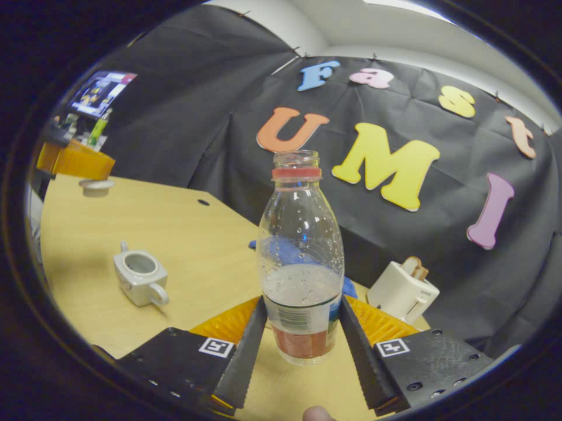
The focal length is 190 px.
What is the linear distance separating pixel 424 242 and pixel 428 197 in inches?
7.19

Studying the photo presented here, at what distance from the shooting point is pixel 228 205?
0.95 m

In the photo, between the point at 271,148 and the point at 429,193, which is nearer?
the point at 429,193

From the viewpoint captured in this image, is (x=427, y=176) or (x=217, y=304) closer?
(x=217, y=304)

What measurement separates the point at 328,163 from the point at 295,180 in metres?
0.68

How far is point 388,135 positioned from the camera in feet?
2.06

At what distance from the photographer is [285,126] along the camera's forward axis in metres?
0.90

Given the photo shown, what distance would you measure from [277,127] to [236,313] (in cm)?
100.1

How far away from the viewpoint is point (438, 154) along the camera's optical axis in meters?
0.51

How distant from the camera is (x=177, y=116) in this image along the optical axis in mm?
751

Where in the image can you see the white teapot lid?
[96, 186]

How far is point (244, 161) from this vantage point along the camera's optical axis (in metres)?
0.93

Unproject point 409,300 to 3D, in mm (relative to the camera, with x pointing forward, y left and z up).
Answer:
(317, -297, -245)

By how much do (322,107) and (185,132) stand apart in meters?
0.75

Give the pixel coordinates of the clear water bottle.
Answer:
[301,263]

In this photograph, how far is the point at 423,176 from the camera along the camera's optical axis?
528mm

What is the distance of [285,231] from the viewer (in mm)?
104

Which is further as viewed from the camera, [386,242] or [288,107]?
[288,107]

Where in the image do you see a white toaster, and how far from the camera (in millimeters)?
[400,289], 348 millimeters

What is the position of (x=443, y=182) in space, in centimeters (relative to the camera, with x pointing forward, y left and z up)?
(48.3, -58.0, 12.2)
